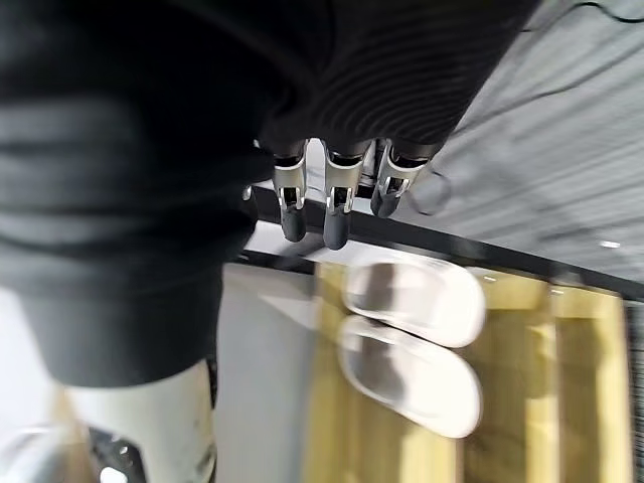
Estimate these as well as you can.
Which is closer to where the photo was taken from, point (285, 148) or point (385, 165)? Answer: It's point (285, 148).
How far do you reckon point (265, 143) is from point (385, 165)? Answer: Roughly 6.3 centimetres in a straight line.
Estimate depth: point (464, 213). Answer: It's about 90.9 centimetres away.
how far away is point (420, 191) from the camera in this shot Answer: Maybe 111.6 centimetres.
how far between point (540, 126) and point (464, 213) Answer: ~27.8 centimetres
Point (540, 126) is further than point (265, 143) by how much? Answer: Point (540, 126) sits 65.2 centimetres further back.
